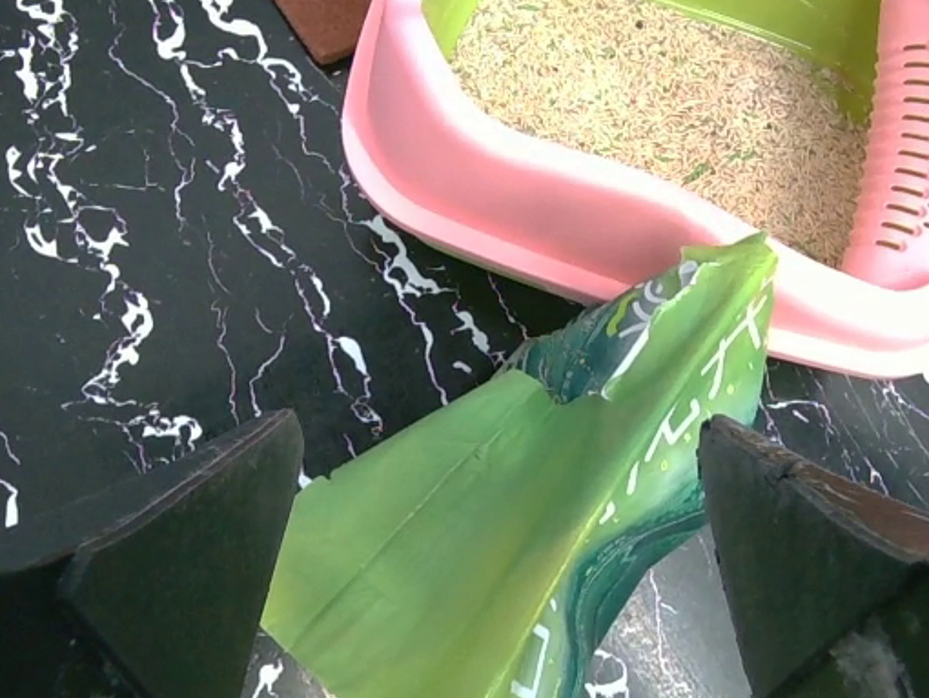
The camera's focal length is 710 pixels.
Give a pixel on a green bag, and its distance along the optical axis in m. (x=520, y=531), 0.217 m
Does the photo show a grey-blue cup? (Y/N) N
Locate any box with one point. (x=465, y=184)
